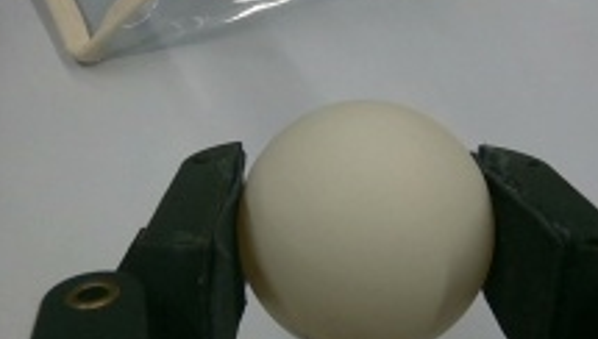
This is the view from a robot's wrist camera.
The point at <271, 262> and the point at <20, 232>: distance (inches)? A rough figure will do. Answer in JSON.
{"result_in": 6}
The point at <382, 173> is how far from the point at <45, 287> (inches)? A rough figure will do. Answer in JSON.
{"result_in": 6}
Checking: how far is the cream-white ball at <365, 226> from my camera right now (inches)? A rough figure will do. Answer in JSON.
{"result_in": 3}
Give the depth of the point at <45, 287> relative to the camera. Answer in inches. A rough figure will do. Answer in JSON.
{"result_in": 7}
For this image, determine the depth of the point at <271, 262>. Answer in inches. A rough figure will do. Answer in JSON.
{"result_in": 3}
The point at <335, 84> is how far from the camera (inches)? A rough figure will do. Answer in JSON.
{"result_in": 9}
